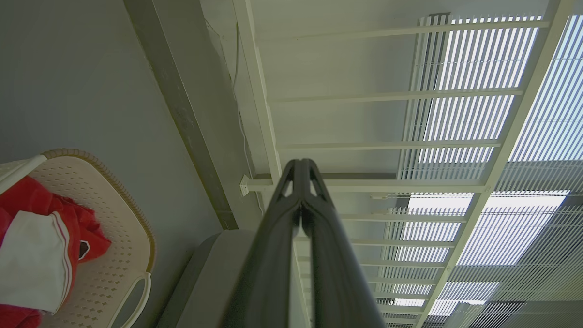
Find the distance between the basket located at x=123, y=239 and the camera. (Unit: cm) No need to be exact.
45 cm.
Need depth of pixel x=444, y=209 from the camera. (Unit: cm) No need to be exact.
111 cm.
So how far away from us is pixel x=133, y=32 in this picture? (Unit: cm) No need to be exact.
56 cm.
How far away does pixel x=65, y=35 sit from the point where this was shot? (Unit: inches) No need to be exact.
16 in.
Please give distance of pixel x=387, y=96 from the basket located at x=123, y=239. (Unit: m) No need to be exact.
0.77 m.
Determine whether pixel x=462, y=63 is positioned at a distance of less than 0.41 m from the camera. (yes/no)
No.
